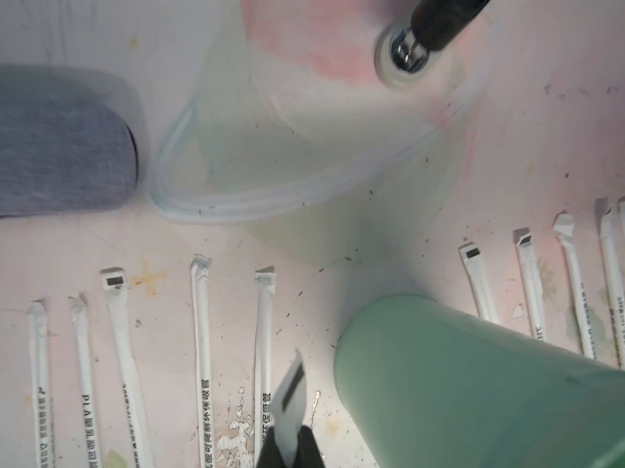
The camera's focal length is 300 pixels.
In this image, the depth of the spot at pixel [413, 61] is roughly 213 mm.
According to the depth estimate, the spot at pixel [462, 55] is 237 mm from the camera.
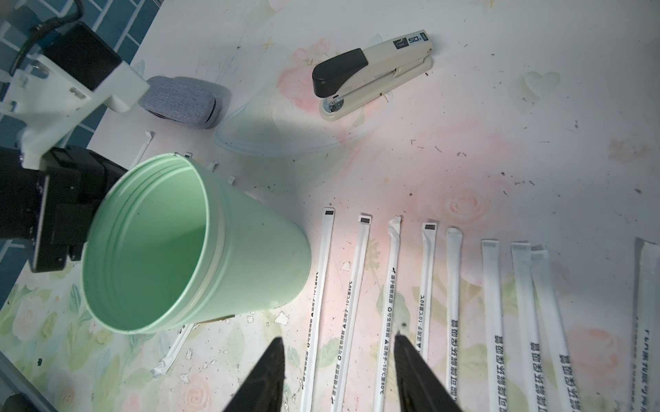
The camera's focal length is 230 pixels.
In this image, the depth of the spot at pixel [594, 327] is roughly 197 mm.
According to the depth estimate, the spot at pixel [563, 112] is 246 mm from the camera.
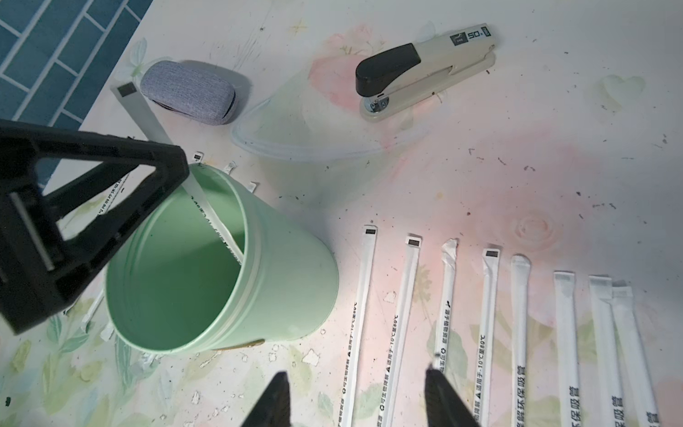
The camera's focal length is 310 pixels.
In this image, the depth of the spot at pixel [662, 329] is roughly 231 mm.
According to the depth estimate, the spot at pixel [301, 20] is 446 mm from the camera.
